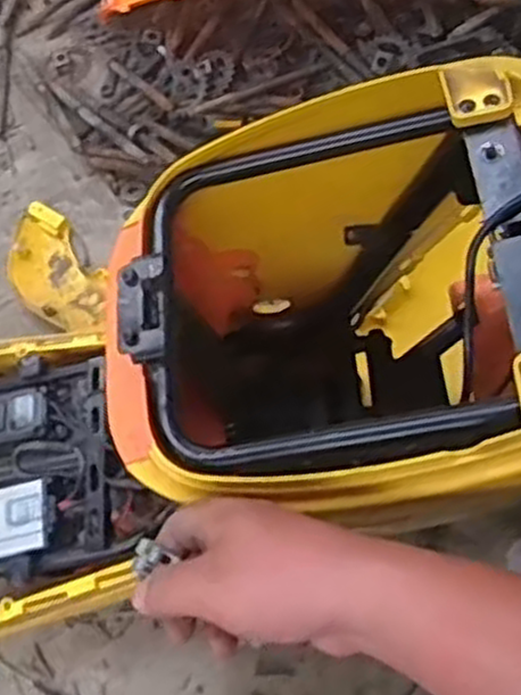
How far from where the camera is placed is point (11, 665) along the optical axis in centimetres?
98.0

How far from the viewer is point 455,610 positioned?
414mm

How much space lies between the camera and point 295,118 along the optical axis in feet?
1.861

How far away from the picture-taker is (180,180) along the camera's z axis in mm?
586

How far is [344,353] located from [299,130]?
0.337m

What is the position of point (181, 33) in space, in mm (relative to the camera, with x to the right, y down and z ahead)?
(-123, -486, 1218)

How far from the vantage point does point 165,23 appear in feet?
4.049

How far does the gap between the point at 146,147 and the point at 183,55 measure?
160 millimetres

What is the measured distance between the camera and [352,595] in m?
0.423

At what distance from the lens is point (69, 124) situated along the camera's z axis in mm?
1222

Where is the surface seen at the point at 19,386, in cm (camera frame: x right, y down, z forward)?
(-27.4, 3.5, 99.7)

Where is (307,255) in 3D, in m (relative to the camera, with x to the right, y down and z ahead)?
(0.058, -0.117, 1.000)

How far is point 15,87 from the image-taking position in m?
1.289

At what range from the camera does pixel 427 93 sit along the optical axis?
1.713ft

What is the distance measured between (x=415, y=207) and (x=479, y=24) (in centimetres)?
55.2

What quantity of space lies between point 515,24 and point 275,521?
2.882 ft
